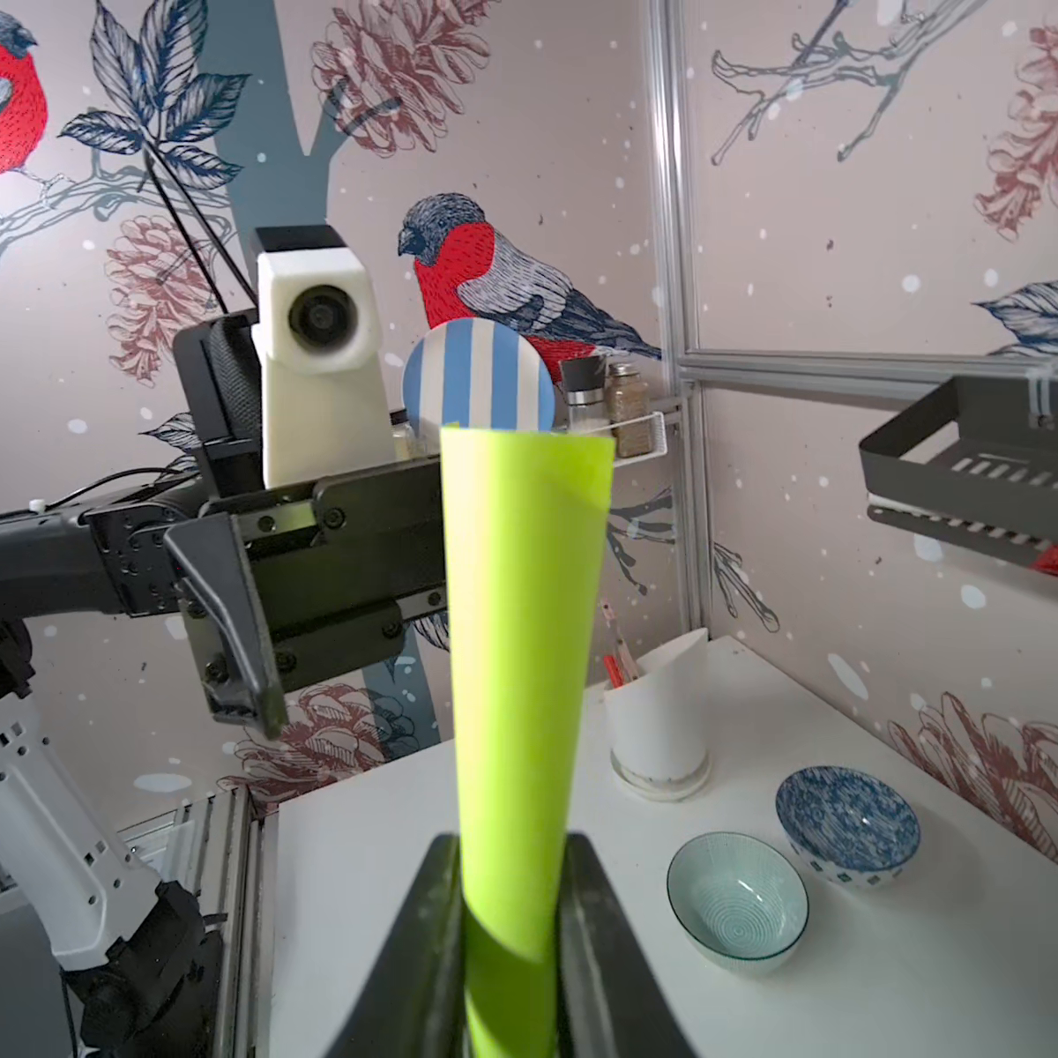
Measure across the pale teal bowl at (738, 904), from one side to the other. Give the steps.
Real size ≈ 10.2 cm
Opposite edges: (695, 938), (779, 854)
Size in the image = sqrt((779 - 695)^2 + (938 - 854)^2) = 119 px
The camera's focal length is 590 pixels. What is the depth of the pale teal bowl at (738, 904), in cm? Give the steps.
Distance from the camera = focal length * real size / size in the image = 590 * 10.2 / 119 = 50.6 cm
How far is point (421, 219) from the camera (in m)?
0.733
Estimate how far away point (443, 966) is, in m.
0.068
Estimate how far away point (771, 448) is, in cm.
78.6
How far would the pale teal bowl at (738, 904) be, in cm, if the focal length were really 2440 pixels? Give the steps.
Distance from the camera = focal length * real size / size in the image = 2440 * 10.2 / 119 = 209.1 cm
